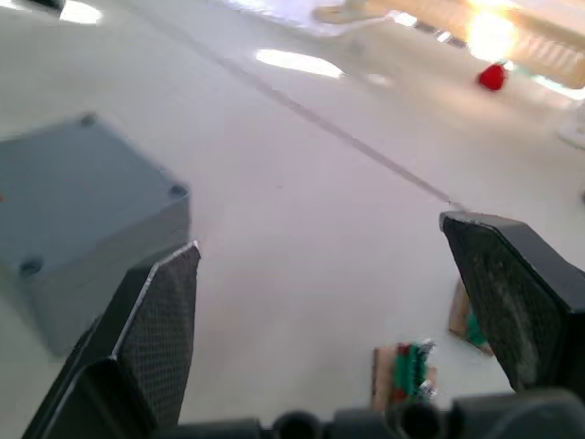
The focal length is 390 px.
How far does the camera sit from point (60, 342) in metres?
0.142

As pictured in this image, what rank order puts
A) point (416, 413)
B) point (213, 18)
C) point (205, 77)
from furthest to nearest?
point (213, 18) → point (205, 77) → point (416, 413)

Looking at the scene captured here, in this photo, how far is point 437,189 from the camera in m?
0.305

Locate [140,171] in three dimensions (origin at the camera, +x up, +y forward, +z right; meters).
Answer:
(0.019, 0.153, -0.060)

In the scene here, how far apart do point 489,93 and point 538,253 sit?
493 millimetres

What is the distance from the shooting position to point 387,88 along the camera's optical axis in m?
0.418

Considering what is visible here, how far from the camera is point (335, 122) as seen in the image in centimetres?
33.2

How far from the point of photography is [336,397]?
0.167m

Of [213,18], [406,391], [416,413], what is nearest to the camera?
[416,413]

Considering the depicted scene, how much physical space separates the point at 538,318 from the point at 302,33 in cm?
46.4

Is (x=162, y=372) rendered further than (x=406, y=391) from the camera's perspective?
No

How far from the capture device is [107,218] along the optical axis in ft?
0.437

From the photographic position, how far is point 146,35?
1.146 feet

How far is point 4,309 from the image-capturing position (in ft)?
0.482

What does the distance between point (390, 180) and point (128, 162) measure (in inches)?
7.76

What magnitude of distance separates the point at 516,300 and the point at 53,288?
0.417 ft

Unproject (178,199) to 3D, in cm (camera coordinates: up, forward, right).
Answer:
(0.7, 15.1, -4.4)

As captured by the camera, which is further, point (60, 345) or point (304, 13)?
point (304, 13)

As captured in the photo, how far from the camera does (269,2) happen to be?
504 millimetres

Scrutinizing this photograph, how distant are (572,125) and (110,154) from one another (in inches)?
19.00

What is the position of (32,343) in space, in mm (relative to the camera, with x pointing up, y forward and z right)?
(-46, 143, -97)

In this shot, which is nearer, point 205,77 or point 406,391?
point 406,391
